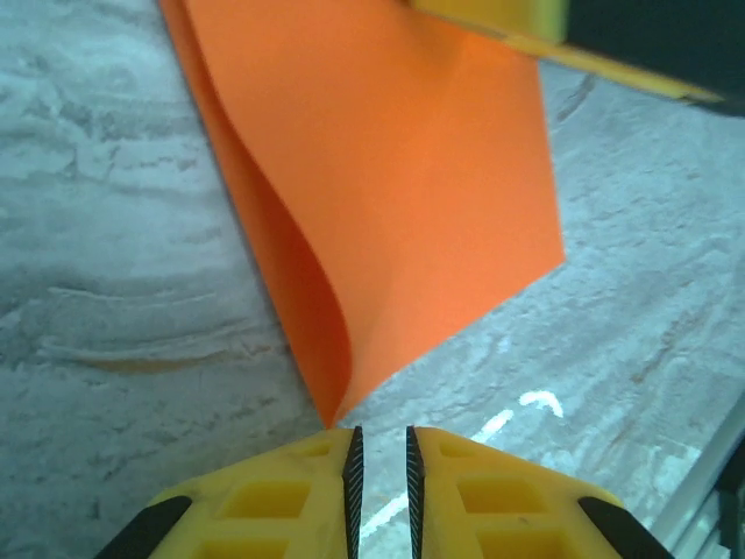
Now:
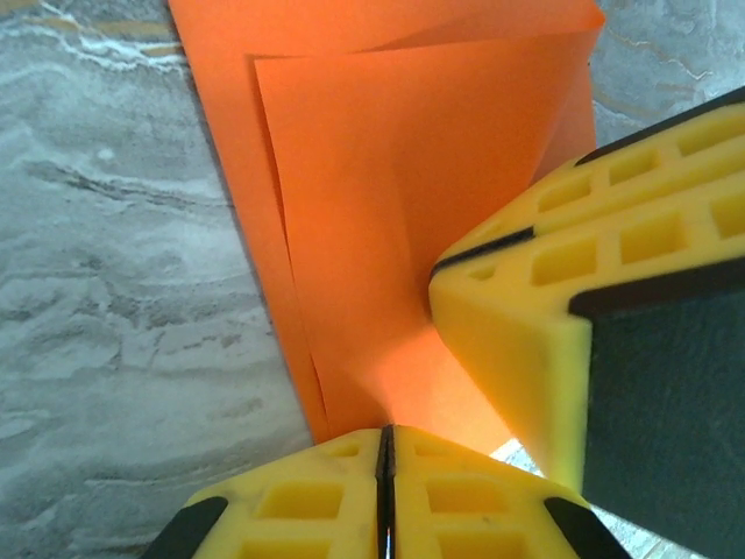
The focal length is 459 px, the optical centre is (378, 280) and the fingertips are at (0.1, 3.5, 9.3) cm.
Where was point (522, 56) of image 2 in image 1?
out of view
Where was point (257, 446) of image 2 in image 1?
[220, 276]
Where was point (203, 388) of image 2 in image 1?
[162, 209]
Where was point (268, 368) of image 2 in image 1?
[224, 197]
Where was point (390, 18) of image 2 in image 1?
out of view
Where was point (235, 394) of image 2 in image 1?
[194, 219]
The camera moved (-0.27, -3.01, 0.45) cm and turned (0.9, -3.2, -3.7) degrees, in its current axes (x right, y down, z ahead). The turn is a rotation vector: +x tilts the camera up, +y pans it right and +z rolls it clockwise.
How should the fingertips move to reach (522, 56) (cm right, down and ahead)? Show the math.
Same point in image 1: out of view, so can't triangulate
Depth by eye ~ 9.8 cm
Right of the camera = (x - centre x) * depth / focal length = (522 - 378) * 9.8 / 459 = 3.1 cm
Down from the camera = (y - centre y) * depth / focal length = (56 - 280) * 9.8 / 459 = -4.8 cm
From the fingertips = (right, down, depth) - fingertips = (3.1, -4.8, 9.8) - (0.1, 3.5, 9.3) = (3.0, -8.3, 0.5) cm
Between the fingers? no
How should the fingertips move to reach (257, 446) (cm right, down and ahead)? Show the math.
Same point in image 1: (220, 276)
Lens distortion: small
Without the rotation = (220, 276) rotated by (-0.9, 3.2, 3.7) degrees = (249, 274)
Disparity in y = 274 - 446 = -172 px
Pixels from centre = 274 - 280 = -6 px
Depth = (focal length * move down - pixels from centre * move ahead) / disparity = (459 * (-3.01) - (-6) * 0.45) / (-172) = (-1381.59 - (-2.7)) / (-172) = -1378.89 / (-172) = 8.0 cm
Right of the camera = (x - centre x) * depth / focal length = (257 - 378) * 8.0 / 459 = -2.1 cm
Down from the camera = (y - centre y) * depth / focal length = (446 - 280) * 8.0 / 459 = 2.9 cm
From the fingertips = (right, down, depth) - fingertips = (-2.1, 2.9, 8.0) - (0.1, 3.5, 9.3) = (-2.2, -0.6, -1.3) cm
Between the fingers? maybe
